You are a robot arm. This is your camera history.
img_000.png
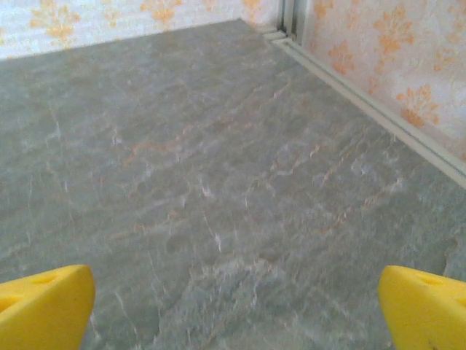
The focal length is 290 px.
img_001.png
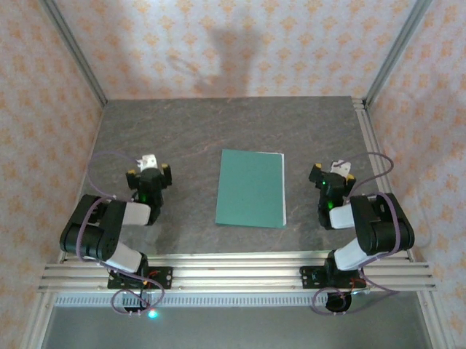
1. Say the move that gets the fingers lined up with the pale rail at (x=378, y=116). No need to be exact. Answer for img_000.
right by 5 inches / up by 0 inches
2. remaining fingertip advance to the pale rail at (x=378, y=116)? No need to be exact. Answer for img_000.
7 inches
